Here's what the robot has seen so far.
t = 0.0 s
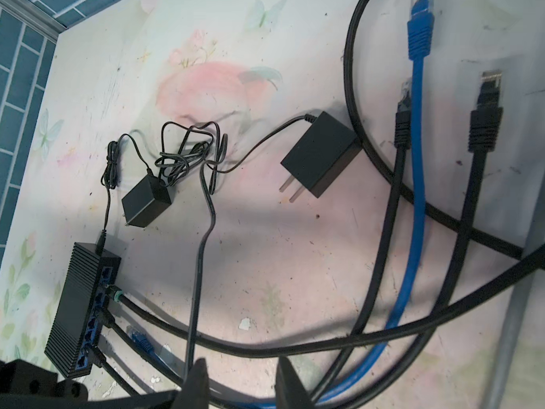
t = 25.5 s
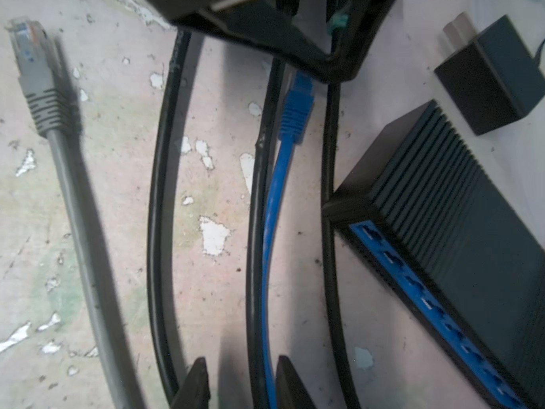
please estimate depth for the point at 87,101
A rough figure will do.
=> 4 inches.
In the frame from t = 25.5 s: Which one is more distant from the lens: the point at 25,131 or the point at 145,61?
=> The point at 145,61.
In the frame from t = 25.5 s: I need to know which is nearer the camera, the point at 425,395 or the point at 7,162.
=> The point at 7,162.
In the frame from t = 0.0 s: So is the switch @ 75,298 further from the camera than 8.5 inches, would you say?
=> Yes.
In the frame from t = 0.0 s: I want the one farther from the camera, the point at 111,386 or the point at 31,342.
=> The point at 31,342.
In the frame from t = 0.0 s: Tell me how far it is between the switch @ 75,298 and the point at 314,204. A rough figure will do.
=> 12 inches.
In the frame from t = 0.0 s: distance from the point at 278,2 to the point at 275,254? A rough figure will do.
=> 9 inches.
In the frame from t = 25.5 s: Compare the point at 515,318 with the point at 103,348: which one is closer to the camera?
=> The point at 103,348.
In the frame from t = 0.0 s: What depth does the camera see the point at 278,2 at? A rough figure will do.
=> 11 inches.
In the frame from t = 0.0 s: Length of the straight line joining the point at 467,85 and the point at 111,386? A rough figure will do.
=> 17 inches.
